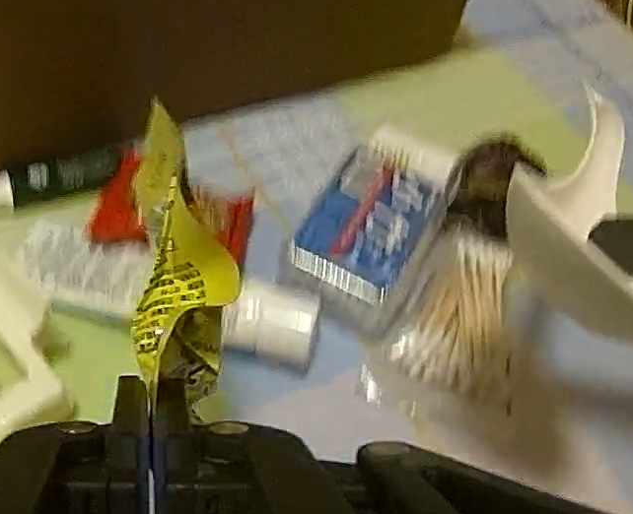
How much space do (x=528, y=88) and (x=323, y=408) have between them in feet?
0.938

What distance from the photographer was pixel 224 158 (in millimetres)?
380

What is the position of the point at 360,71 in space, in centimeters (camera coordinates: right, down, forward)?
(2.9, -11.1, 43.4)

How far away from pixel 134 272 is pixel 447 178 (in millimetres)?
161

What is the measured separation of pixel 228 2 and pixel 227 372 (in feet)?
0.552

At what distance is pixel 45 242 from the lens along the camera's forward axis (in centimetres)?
32.1

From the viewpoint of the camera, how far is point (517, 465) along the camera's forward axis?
1.007ft

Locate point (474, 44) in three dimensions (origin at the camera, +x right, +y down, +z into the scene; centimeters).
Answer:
(11.6, -14.6, 49.6)

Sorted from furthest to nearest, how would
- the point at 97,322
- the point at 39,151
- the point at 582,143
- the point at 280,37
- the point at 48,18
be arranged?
the point at 582,143 → the point at 280,37 → the point at 39,151 → the point at 97,322 → the point at 48,18

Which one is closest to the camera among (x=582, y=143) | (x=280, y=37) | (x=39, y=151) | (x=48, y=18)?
(x=48, y=18)

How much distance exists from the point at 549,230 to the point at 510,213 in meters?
0.016

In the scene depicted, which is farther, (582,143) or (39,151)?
(582,143)

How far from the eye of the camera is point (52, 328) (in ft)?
0.972

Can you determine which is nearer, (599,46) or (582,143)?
(582,143)

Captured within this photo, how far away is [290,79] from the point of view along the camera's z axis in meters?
0.401

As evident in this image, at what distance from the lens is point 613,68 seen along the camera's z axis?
52.1cm

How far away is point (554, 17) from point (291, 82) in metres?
0.269

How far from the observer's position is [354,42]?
40.7cm

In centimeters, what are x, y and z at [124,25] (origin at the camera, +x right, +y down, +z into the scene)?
(-8.1, -10.1, 30.0)

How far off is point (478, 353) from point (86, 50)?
0.715ft

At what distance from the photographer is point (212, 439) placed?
0.105 m

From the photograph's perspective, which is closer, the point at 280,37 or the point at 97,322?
the point at 97,322

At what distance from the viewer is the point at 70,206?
1.120ft
